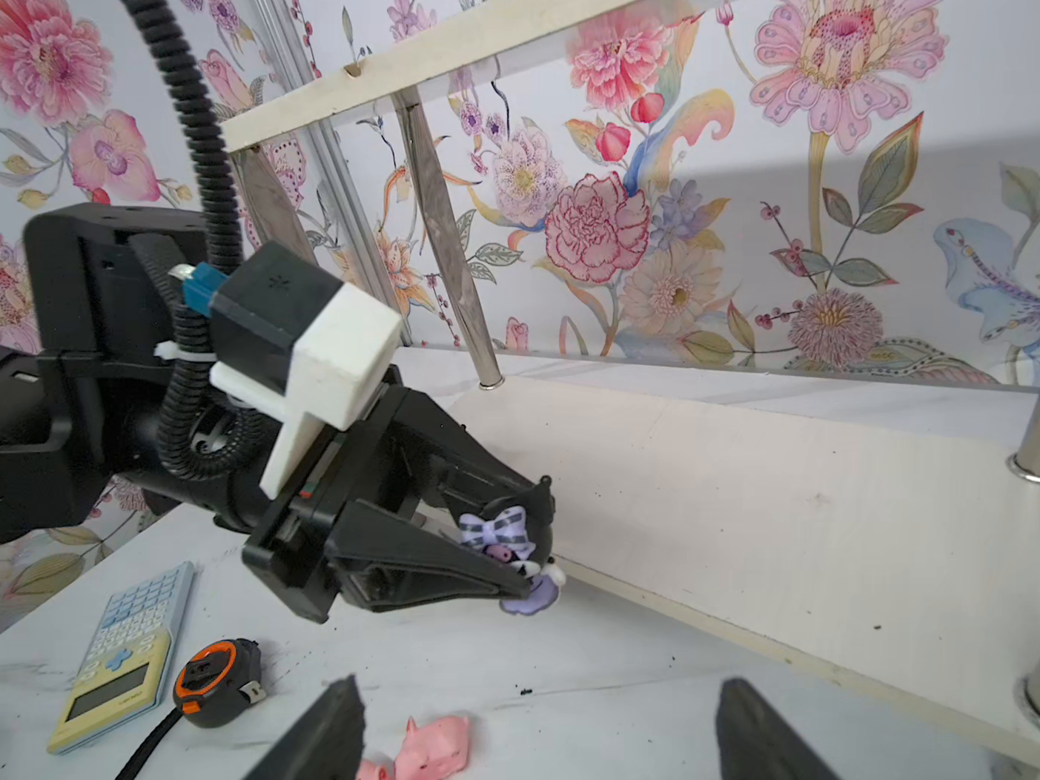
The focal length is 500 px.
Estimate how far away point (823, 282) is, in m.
0.552
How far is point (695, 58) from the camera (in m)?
0.509
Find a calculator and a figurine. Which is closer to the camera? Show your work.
Calculator: pixel (116, 690), depth ~ 41.5 cm
Figurine: pixel (431, 758), depth ~ 29.9 cm
Depths: 29.9 < 41.5
Closer to the camera: figurine
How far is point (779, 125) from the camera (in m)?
0.502
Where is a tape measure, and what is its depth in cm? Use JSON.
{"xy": [219, 678], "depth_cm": 37.4}
